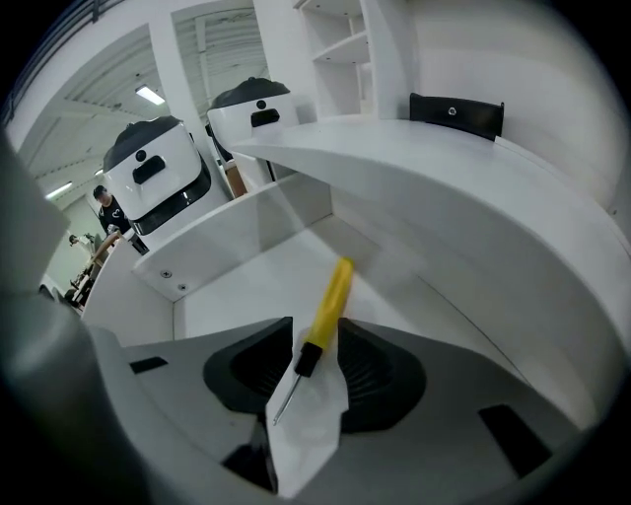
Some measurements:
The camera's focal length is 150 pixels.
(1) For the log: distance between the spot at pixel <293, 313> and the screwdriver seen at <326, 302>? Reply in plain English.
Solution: 3.5 cm or so.
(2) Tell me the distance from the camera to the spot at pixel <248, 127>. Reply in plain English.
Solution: 60.8 cm from the camera.
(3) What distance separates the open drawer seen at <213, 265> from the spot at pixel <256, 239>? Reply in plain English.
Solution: approx 6.6 cm
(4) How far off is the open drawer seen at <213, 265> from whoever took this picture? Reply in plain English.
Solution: That's 16.7 cm.
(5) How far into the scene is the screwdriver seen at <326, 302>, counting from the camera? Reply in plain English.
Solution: Estimated at 12.6 cm.
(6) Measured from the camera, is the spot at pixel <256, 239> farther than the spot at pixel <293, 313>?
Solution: yep
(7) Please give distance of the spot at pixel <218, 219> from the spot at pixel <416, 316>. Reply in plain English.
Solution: 22.6 cm
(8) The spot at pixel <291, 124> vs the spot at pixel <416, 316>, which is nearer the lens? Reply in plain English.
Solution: The spot at pixel <416, 316>, I think.
